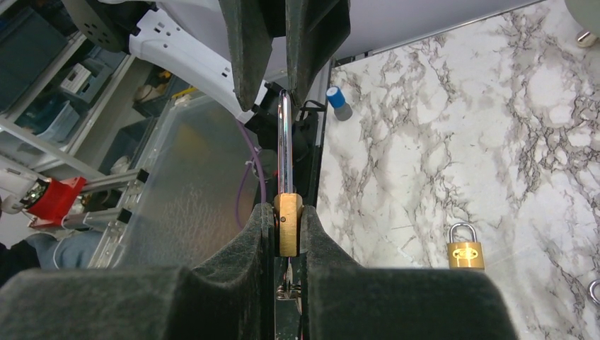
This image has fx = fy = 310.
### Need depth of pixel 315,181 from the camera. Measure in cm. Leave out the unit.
54.4

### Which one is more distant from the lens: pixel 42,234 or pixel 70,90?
pixel 70,90

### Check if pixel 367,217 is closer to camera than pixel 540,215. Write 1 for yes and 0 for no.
0

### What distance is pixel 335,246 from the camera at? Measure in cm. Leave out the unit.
9.3

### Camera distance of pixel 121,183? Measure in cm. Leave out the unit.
82.6

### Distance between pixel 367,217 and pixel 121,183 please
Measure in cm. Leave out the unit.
69.4

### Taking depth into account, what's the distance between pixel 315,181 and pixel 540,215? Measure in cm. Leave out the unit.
31.8

